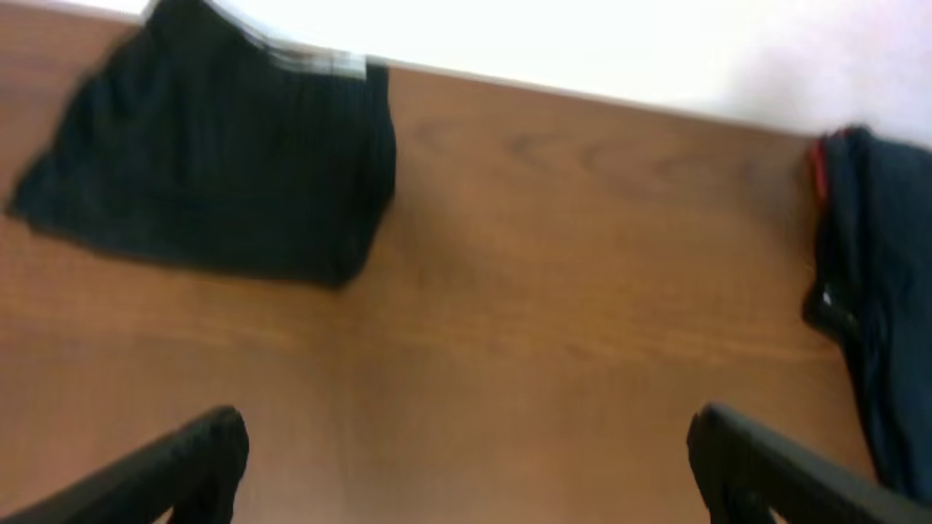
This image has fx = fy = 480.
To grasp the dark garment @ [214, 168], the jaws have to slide left.
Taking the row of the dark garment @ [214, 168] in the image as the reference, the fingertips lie below it.
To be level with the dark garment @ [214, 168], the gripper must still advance 14in.
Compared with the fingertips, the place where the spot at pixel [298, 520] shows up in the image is lower.
